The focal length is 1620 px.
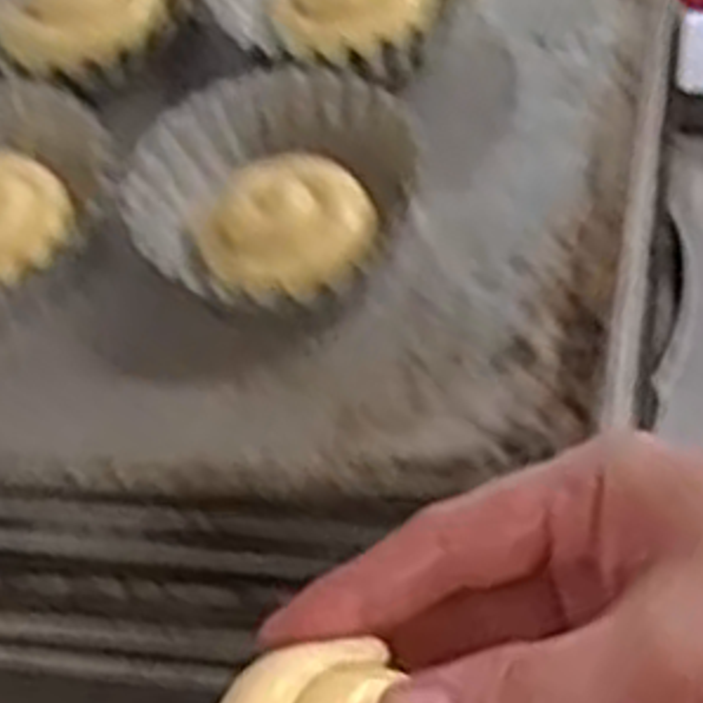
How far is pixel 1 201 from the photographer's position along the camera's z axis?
55.6 cm

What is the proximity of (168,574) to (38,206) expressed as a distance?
0.437 ft

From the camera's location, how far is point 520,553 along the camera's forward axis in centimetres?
37.1

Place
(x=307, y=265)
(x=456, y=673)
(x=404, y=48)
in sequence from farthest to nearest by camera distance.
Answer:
(x=404, y=48) > (x=307, y=265) > (x=456, y=673)

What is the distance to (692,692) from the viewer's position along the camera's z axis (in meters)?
0.315

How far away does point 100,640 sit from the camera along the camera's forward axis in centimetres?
62.4

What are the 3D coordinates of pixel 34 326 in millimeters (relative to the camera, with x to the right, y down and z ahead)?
(-106, -8, 550)

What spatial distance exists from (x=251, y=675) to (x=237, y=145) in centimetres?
25.6

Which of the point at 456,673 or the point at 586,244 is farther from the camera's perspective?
the point at 586,244

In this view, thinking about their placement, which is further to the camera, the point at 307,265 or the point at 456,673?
the point at 307,265

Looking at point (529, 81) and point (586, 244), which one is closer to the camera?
point (586, 244)

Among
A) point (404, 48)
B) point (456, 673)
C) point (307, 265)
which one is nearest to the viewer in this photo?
point (456, 673)

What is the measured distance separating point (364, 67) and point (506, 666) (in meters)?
0.292

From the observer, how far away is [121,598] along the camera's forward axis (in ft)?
1.928

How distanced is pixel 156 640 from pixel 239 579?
2.84 inches

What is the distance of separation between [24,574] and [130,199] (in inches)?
5.72

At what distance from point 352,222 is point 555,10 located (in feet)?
0.454

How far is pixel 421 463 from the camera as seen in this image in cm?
47.8

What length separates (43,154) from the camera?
590 mm

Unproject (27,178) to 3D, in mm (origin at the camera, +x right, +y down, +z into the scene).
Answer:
(-110, -59, 563)

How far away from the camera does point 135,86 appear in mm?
605

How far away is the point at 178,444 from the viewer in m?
0.496

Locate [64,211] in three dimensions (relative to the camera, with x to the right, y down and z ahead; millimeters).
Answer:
(-97, -48, 559)
